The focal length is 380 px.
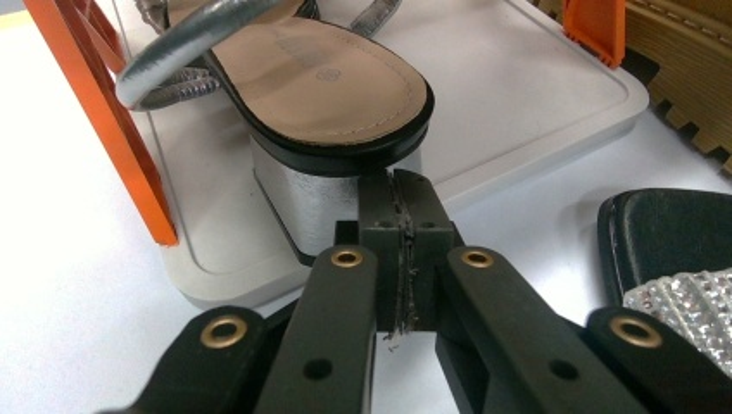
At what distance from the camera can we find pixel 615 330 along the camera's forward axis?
58 millimetres

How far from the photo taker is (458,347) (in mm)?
73

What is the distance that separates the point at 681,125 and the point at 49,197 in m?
0.294

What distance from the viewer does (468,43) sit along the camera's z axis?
0.214 m

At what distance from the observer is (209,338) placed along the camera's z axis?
2.29 inches

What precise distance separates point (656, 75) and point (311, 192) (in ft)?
0.664

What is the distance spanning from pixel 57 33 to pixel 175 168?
0.204ft

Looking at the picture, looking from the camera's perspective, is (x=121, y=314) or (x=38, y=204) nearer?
(x=121, y=314)

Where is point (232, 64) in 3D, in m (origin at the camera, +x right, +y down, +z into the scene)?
(-0.038, -0.041, 0.108)

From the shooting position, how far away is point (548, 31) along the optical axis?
0.222 m

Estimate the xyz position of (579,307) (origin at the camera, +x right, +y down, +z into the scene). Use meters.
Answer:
(0.080, 0.038, 0.138)

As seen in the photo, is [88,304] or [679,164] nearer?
[88,304]

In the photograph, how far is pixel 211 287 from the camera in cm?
12.7

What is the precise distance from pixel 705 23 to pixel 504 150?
0.353ft

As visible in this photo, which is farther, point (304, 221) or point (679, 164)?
point (679, 164)

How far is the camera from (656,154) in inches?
7.17

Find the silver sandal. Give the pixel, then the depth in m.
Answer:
(296,78), 0.104 m

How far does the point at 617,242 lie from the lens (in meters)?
0.136
